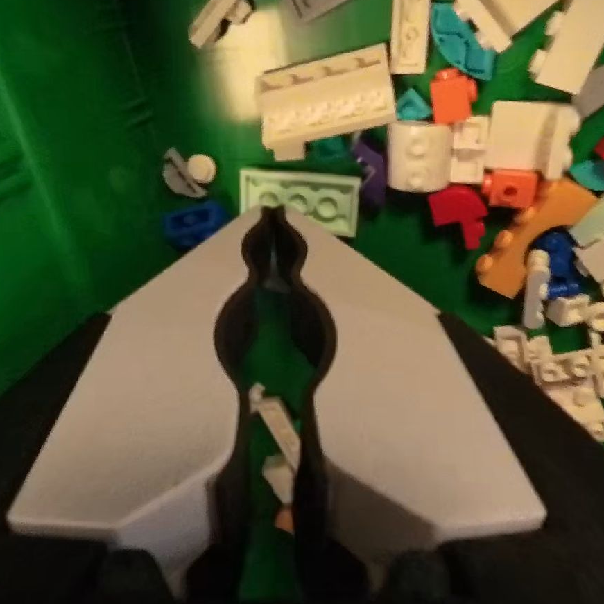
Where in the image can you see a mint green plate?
[299, 200]

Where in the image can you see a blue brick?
[192,225]

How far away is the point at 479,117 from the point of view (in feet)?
0.43

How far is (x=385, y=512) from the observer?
6.9 cm

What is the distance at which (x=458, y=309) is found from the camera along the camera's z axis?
0.16 m

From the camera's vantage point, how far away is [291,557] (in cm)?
21.4

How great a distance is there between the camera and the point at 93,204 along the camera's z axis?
12.7cm

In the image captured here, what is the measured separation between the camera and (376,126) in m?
0.13
